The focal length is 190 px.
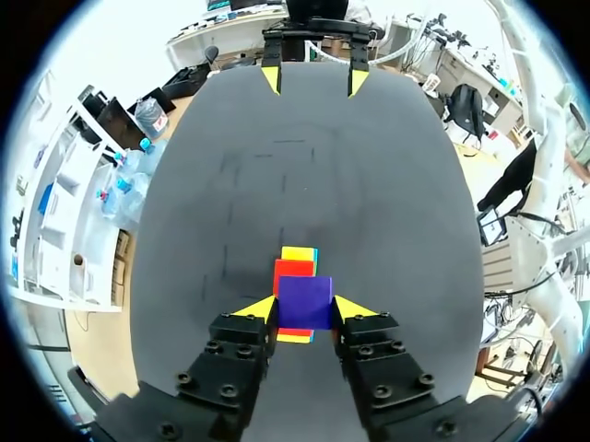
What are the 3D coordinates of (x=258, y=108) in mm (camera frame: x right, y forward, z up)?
(-101, 370, 262)

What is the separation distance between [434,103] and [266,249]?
76.55 inches

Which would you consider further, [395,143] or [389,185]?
[395,143]

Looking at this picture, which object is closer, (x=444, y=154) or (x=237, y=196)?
(x=237, y=196)

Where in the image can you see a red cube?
(293, 273)

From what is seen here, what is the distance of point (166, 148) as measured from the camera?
1.140 ft

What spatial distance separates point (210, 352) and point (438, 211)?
1.210 feet

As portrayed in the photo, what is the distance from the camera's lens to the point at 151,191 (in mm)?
310

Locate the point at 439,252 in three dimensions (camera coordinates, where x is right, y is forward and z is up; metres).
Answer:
(0.226, 0.265, -0.046)

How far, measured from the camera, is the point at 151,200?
0.304 m

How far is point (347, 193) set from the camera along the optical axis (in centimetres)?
29.8

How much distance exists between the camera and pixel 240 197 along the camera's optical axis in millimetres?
299

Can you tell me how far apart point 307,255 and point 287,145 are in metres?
0.233

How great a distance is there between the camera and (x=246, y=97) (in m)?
0.388

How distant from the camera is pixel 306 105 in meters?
0.368

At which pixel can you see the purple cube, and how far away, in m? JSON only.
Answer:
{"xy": [304, 302], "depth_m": 0.109}

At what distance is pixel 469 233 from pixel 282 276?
14.53 inches

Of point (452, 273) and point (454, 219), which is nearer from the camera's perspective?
point (452, 273)

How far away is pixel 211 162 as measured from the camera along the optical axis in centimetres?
32.4
